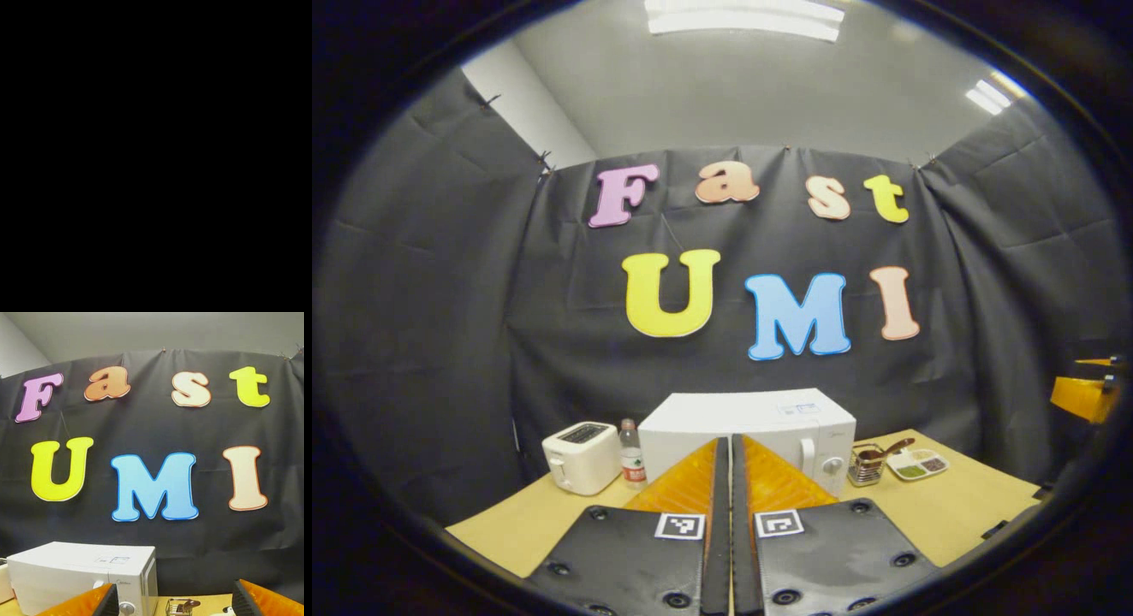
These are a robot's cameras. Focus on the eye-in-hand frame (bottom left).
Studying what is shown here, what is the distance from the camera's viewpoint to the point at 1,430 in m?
1.06

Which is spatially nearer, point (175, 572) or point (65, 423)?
point (175, 572)

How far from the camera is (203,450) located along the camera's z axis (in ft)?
3.10

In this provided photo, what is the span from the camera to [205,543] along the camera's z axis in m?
0.82

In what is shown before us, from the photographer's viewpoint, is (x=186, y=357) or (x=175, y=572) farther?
(x=186, y=357)

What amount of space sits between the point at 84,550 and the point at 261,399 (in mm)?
1076

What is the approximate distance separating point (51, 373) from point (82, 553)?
1.14 meters

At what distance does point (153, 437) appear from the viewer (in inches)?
38.77

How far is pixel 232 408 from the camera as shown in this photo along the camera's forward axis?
994 mm

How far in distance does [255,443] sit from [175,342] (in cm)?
202.0

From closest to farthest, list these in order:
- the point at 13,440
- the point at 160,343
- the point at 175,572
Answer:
the point at 175,572 < the point at 13,440 < the point at 160,343

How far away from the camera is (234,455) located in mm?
923

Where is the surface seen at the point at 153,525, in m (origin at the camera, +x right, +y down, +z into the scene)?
(0.006, 0.277, 0.867)

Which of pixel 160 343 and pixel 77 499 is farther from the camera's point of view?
pixel 160 343

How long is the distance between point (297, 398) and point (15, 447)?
1.46 metres

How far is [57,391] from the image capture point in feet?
3.64

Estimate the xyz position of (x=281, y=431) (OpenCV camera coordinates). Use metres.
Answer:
(0.593, -0.189, 0.916)

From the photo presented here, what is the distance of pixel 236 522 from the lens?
0.83m

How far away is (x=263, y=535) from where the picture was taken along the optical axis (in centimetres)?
79.3

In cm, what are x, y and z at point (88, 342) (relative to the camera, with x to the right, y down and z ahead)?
(-78.3, -166.1, 227.0)

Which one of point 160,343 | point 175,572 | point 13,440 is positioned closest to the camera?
point 175,572

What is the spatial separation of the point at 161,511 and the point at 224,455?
1.238ft

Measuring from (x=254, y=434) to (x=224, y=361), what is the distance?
53.6 centimetres
